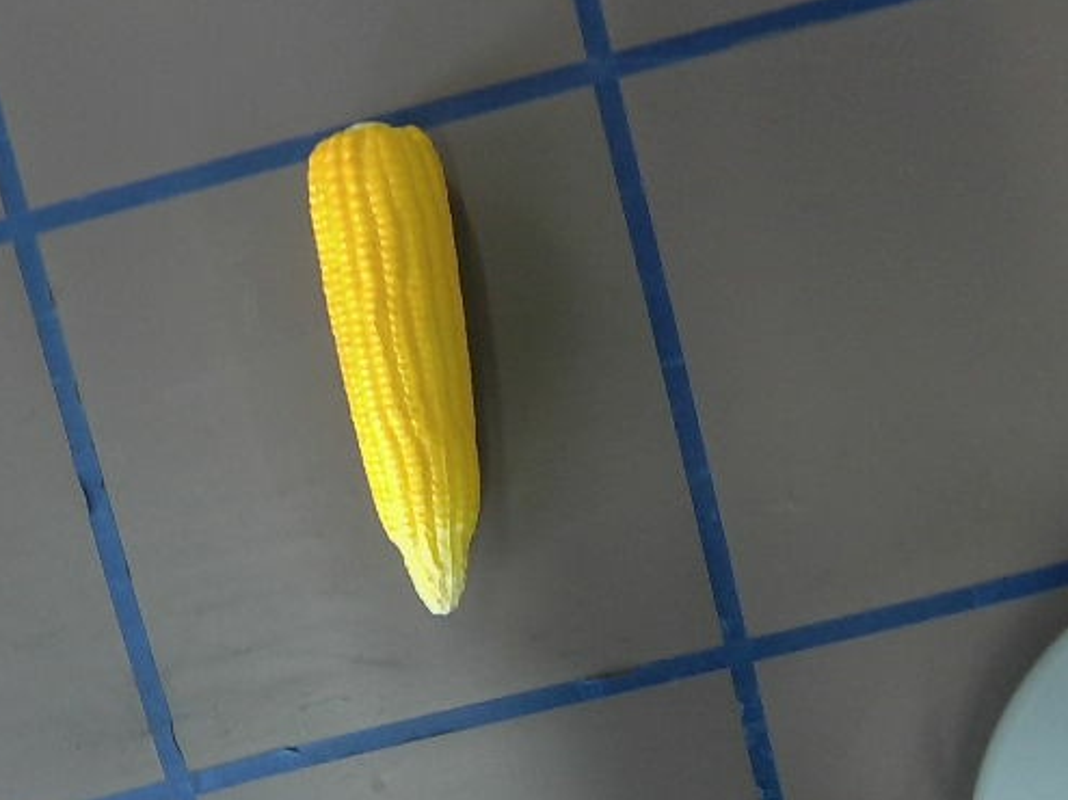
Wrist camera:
### Give an estimate of the overall length of the corn.
Roughly 0.184 meters.

### What's the corn's width?
Roughly 0.048 meters.

